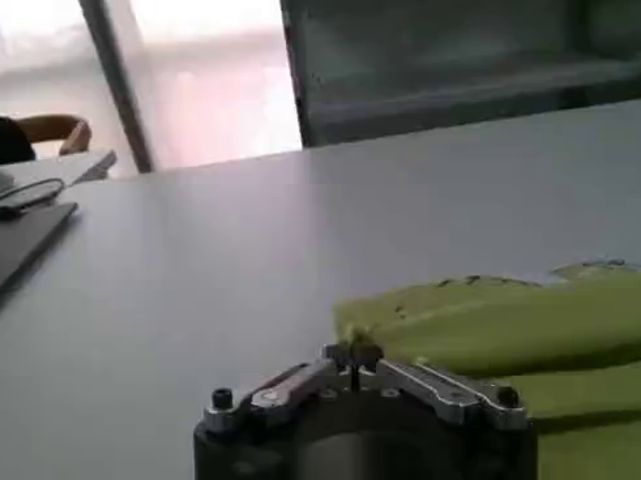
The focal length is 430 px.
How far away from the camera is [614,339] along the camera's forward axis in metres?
0.215

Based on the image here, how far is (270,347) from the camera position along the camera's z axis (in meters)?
0.273

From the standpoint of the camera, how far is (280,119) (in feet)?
5.537

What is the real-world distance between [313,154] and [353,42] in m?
0.944

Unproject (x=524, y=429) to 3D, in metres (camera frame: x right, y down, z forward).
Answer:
(0.062, 0.058, 0.129)

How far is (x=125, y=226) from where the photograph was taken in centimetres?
48.1

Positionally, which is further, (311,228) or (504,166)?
(504,166)

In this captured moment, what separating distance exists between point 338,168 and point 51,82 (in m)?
1.615

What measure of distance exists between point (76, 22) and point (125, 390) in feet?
5.737

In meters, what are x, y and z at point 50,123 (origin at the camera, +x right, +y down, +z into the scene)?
(-0.971, -0.420, 1.554)

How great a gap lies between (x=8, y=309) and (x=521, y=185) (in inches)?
18.87

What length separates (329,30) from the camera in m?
1.375

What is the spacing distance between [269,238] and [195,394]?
0.184 m

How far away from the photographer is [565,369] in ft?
0.708

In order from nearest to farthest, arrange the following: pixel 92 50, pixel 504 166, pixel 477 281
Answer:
pixel 477 281
pixel 504 166
pixel 92 50

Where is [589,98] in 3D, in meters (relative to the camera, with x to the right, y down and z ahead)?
(0.917, -0.482, 1.451)

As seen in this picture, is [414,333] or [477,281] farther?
[477,281]

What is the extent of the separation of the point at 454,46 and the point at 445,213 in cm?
123.2

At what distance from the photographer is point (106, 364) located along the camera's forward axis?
0.926 ft

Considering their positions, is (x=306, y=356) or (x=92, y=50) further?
(x=92, y=50)

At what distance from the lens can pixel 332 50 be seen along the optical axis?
1.402 meters

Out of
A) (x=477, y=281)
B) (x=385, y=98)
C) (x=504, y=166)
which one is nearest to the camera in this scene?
(x=477, y=281)

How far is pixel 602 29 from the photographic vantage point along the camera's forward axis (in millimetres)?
1341
